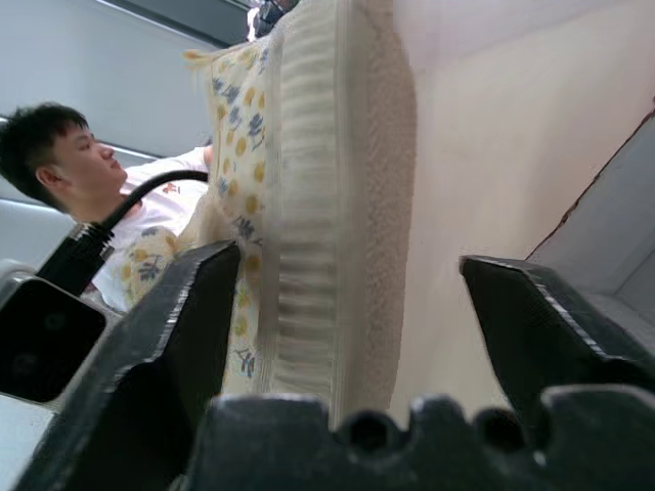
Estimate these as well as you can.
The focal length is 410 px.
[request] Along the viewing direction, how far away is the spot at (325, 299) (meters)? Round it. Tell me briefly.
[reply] Looks like 0.09 m.
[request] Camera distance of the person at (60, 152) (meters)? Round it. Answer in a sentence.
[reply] The person at (60, 152) sits about 0.89 m away.
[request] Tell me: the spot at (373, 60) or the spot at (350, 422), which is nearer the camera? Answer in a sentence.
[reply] The spot at (350, 422) is the nearer one.
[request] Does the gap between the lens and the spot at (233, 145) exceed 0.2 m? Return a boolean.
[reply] False
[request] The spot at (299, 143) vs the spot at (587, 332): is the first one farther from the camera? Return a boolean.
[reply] True
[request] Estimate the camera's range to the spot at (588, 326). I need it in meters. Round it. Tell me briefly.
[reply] 0.06 m.
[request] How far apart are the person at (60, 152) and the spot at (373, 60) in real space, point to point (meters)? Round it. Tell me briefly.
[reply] Estimated: 1.00 m.
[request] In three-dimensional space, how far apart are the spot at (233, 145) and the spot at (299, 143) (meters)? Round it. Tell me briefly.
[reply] Estimated: 0.04 m.
